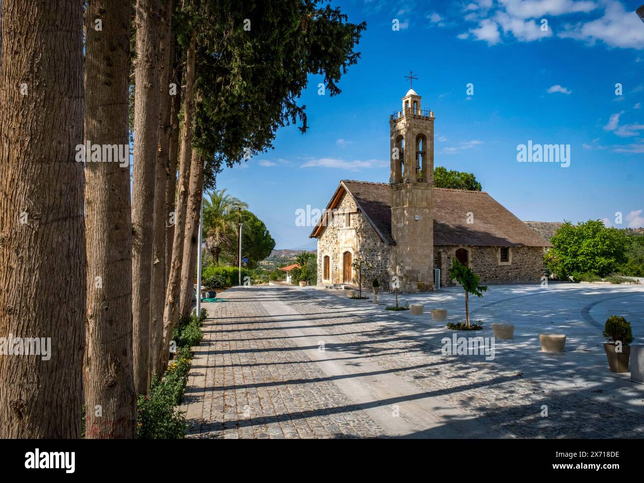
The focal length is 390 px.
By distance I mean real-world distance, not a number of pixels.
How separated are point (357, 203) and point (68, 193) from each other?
1054 inches

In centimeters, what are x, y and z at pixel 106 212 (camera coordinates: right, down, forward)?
(-217, -30, 394)

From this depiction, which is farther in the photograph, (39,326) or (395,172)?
(395,172)

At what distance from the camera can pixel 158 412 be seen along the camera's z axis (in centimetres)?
502

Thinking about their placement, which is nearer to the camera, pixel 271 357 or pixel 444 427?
pixel 444 427

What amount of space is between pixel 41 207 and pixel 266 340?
10.1m

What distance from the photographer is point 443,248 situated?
28109 millimetres

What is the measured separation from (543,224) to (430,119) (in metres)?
25.3

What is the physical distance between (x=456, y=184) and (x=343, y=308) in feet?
112

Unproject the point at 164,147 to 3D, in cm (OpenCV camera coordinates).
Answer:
(-283, -168, 704)

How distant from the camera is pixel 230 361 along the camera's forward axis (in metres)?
9.54

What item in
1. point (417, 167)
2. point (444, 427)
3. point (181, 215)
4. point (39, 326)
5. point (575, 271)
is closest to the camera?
point (39, 326)

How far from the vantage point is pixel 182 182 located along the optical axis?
9.79 m

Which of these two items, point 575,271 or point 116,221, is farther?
point 575,271

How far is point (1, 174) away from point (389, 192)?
99.5 feet

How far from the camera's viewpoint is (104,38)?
156 inches

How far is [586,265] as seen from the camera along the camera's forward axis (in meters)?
32.7

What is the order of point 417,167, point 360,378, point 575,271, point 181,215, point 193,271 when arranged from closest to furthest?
point 360,378
point 181,215
point 193,271
point 417,167
point 575,271

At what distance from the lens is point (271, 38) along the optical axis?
10148 mm

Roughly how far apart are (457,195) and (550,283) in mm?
10332

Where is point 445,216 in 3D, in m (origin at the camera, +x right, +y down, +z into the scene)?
(9.69, -1.97, 30.88)

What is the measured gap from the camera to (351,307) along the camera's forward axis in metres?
20.2

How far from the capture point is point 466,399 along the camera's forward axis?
6730 mm
